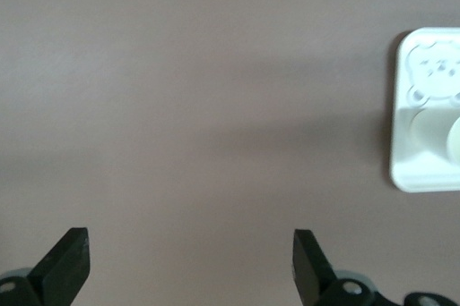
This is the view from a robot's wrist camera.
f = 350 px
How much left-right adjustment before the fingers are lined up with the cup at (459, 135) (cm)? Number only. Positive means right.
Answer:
+29.9
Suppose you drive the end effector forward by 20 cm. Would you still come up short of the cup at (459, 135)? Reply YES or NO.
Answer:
YES
